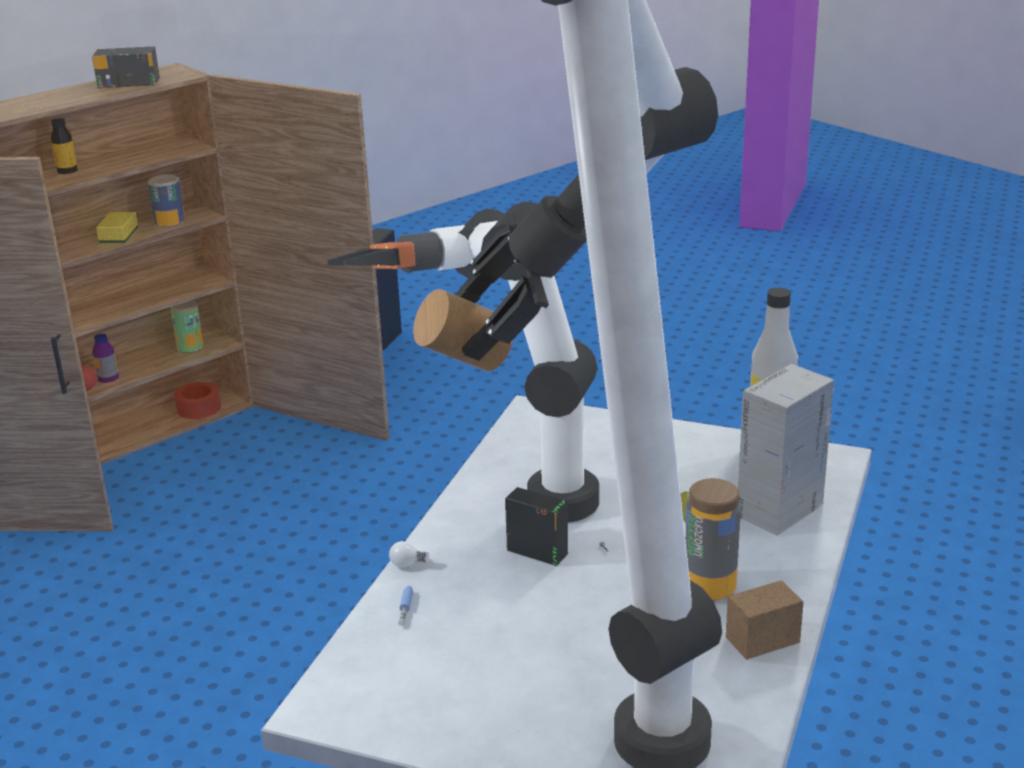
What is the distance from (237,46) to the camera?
4207mm

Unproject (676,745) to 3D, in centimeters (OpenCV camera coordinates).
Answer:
(16.0, 35.2, 135.3)

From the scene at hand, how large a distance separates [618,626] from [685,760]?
15.5 centimetres

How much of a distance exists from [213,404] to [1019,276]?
243.7 cm

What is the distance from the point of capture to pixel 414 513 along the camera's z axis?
317.4 cm

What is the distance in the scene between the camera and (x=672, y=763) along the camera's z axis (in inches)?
53.29

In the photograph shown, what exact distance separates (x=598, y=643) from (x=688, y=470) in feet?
1.270

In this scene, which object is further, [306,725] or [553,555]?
[553,555]

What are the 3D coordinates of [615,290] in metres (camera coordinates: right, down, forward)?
(0.089, -0.080, 1.194)

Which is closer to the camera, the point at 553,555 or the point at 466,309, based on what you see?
the point at 466,309

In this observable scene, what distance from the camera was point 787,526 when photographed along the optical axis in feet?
5.684

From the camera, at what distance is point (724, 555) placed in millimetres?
1576

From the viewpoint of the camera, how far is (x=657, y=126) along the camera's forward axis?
1.253 m

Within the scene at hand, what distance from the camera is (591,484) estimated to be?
5.827 feet

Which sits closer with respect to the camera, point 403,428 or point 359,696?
point 359,696

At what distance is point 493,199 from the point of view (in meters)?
4.957

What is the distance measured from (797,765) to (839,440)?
1.149 meters
